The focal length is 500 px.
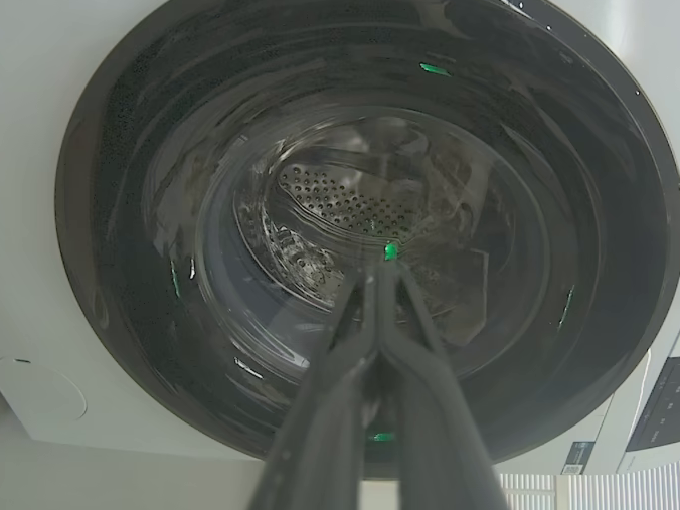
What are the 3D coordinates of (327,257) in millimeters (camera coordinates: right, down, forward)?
(-11, 2, 495)

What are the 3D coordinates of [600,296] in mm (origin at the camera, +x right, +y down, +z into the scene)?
(222, 35, 402)

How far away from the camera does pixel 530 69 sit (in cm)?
31.1

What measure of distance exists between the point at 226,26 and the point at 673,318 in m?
0.467

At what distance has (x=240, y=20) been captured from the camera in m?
0.321

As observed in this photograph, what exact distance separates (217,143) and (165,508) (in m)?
0.920

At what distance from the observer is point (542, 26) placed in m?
0.293

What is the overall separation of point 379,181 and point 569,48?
0.192 metres

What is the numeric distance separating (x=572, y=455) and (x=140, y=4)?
63.2 cm

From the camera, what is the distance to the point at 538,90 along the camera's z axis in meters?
0.319

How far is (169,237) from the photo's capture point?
17.44 inches

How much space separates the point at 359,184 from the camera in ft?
1.466

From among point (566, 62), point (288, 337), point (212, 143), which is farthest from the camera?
point (288, 337)

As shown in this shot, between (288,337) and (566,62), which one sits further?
(288,337)

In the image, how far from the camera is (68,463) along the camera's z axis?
77.8cm

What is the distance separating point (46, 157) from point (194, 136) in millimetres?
154

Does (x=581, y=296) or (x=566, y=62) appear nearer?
(x=566, y=62)

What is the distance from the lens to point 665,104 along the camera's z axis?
0.336 meters

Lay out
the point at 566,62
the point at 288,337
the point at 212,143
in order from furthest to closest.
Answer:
the point at 288,337, the point at 212,143, the point at 566,62

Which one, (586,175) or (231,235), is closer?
(586,175)

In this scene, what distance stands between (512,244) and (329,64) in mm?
217

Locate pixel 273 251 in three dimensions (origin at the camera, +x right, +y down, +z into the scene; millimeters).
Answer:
(-64, -3, 496)

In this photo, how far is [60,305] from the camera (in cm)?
54.3
